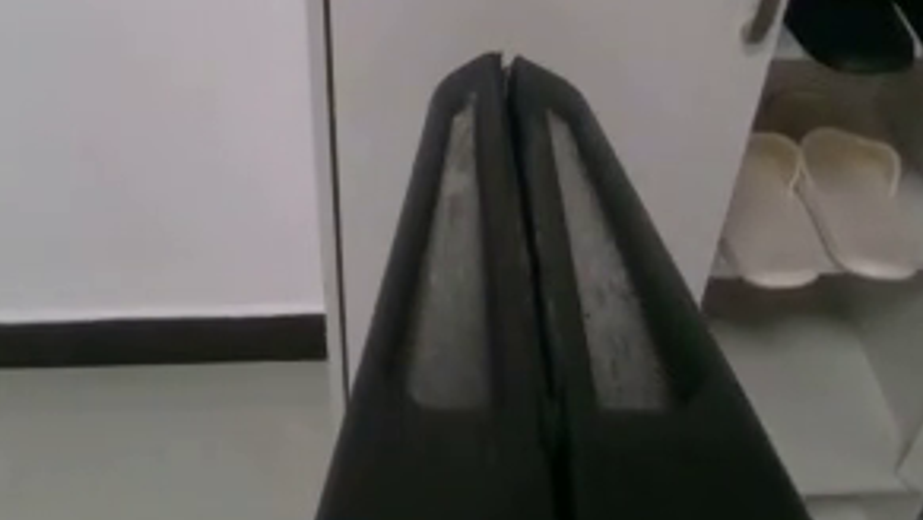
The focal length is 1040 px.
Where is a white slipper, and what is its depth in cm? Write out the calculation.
Pixel: (851, 166)
Opposite edges: (810, 211), (895, 197)
Size in the image = sqrt((895 - 810)**2 + (211 - 197)**2) = 86 px
Actual size ~ 8.1 cm
Depth = focal length * actual size / size in the image = 1040 * 8.1 / 86 = 98.0 cm
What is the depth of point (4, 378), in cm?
122.2
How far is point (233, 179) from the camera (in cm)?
108.6
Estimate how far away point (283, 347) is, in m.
1.241
